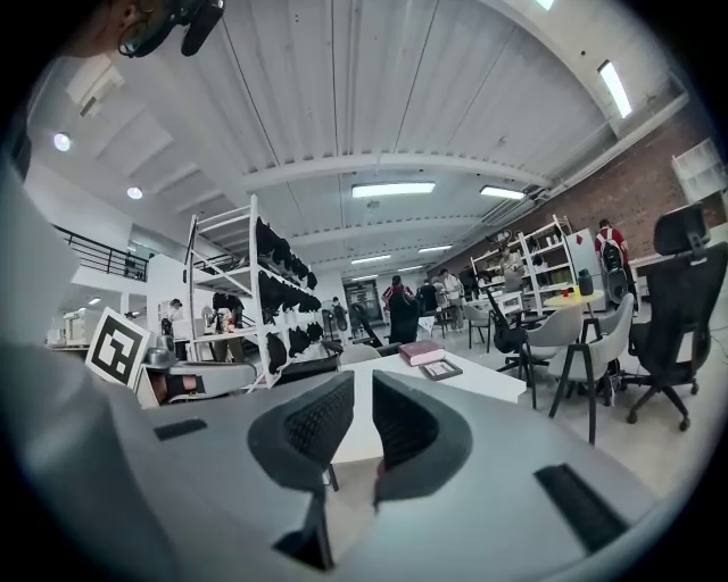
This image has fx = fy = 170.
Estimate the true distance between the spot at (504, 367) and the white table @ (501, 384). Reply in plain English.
Looks like 1.65 m.
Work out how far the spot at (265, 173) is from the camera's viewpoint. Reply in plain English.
About 1.69 m.
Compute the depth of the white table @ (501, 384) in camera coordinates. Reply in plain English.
0.34 m from the camera.
